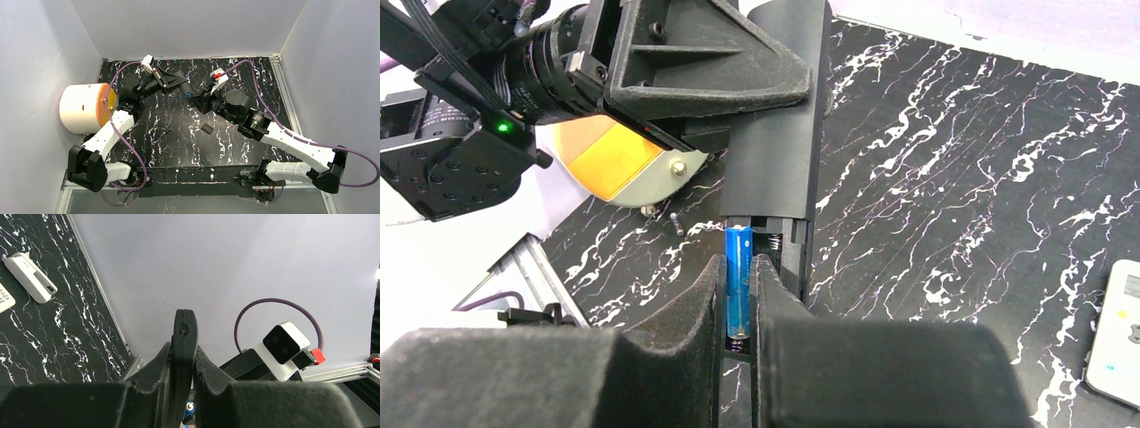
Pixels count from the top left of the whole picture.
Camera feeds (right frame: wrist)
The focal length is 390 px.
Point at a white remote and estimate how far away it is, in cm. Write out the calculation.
Location: (1119, 334)
Opposite edges: (1112, 267), (1112, 397)
Size in the image = 397 - 267 = 130 px
Physical size ~ 12.3 cm
Distance from the camera = focal length * physical size / size in the image = 390 * 12.3 / 130 = 36.9 cm
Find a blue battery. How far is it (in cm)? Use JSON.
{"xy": [738, 254], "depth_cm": 13.9}
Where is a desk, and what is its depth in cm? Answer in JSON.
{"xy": [953, 160], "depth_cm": 51.5}
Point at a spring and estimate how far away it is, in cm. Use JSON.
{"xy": [772, 240], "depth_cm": 14.6}
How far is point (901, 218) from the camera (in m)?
0.494
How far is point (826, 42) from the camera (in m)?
0.154
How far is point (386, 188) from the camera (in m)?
0.219
